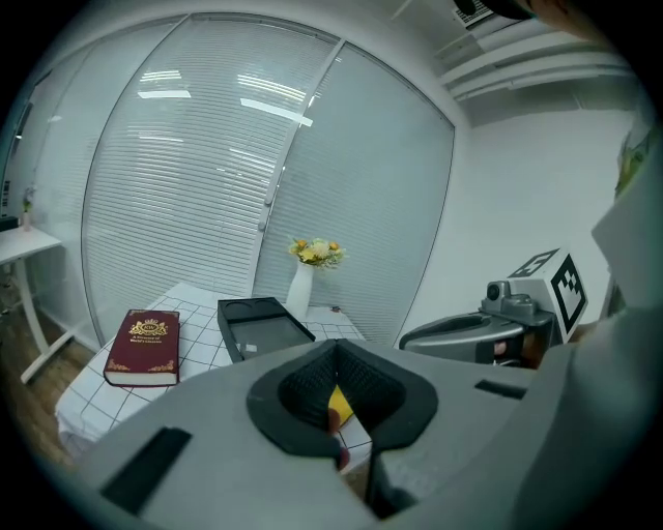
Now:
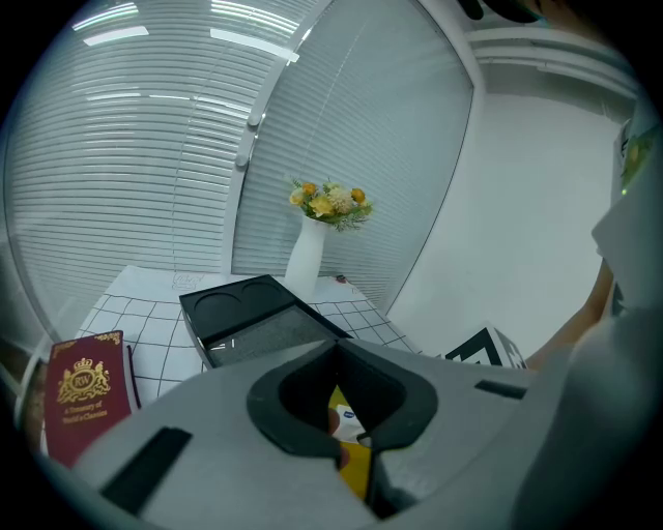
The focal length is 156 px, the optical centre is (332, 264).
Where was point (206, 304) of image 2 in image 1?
[232, 307]
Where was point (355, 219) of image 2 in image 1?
[332, 263]
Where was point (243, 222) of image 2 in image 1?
[263, 263]
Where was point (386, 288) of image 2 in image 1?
[387, 322]
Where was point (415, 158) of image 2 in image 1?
[397, 207]
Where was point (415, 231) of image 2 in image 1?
[409, 268]
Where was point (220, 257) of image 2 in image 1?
[245, 285]
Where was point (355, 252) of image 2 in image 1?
[349, 287]
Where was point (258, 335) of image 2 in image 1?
[257, 326]
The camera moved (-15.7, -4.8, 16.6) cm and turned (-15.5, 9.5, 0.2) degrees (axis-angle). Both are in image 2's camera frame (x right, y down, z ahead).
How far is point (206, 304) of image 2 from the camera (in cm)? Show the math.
Same point in image 1: (232, 307)
Lens distortion: too large to triangulate
Estimated depth ≈ 21.9 cm
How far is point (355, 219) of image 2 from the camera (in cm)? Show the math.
Same point in image 1: (332, 263)
Lens distortion: small
With the camera's turn undone = (332, 263) rotated by (15.5, -9.5, -0.2) degrees = (305, 219)
Parallax in x = 305 - 355 = -50 px
Pixels from centre = 305 - 332 = -27 px
Depth = (focal length · move right - pixels from centre · move ahead) / parallax = (156 · (-15.7) - (-27) · 16.6) / (-50) = (-2449.2 - (-448.2)) / (-50) = -2001 / (-50) = 40.0 cm
